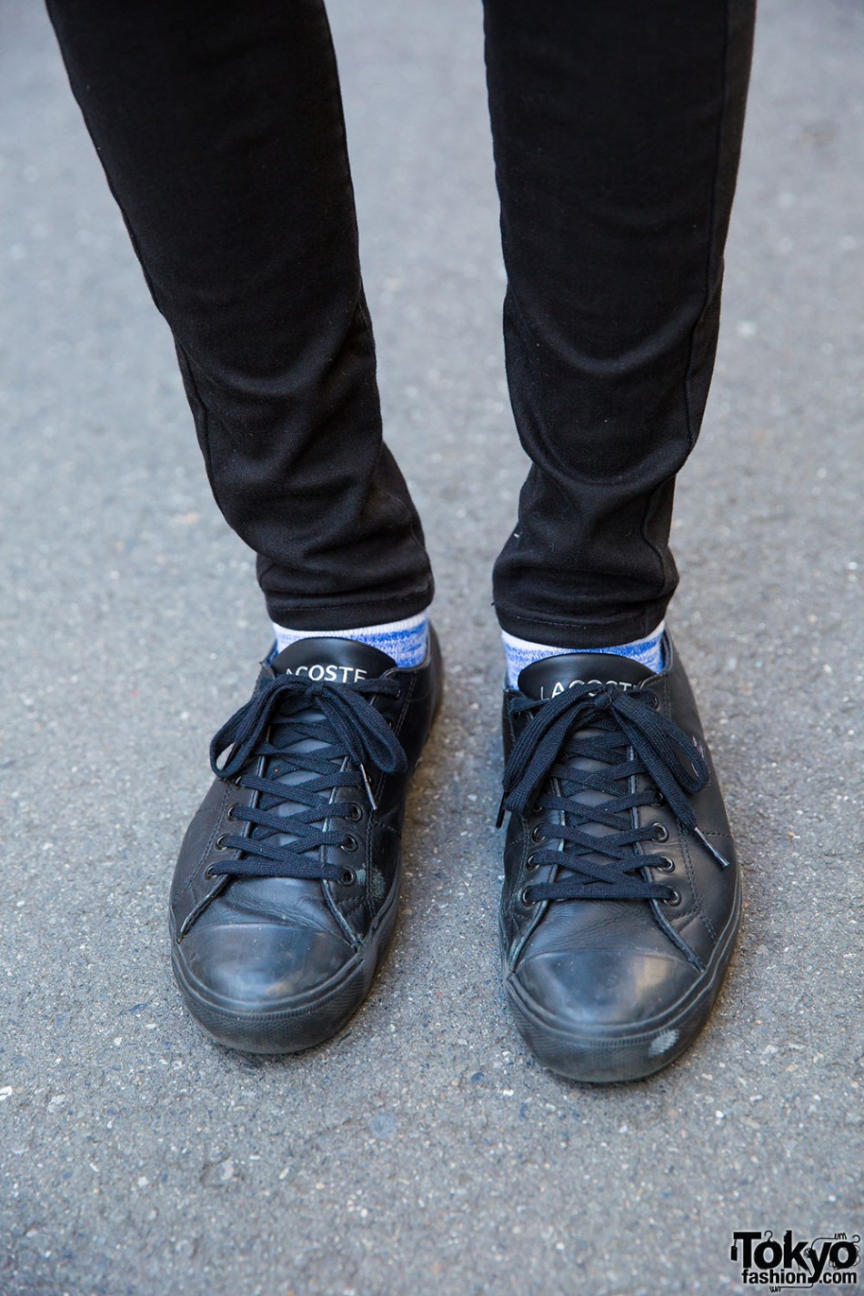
**Question:** How far should the jaws open to grab the black leather sneaker at x=610, y=865?
**Answer:** approximately 4.0 inches

